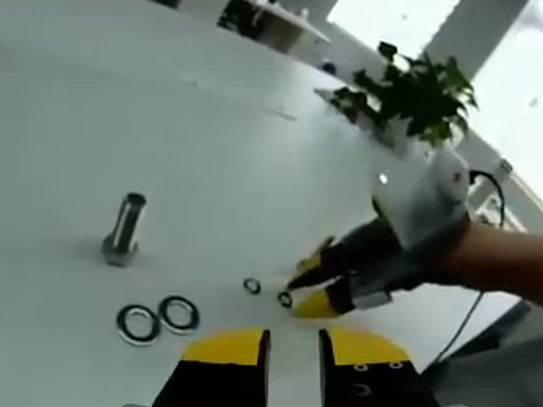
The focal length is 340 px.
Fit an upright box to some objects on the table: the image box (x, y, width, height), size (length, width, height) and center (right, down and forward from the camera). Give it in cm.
- silver metal bolt: [102, 192, 45, 74], [2.9, 1.7, 6.9], [-12.1, 2.6, 26.2] cm

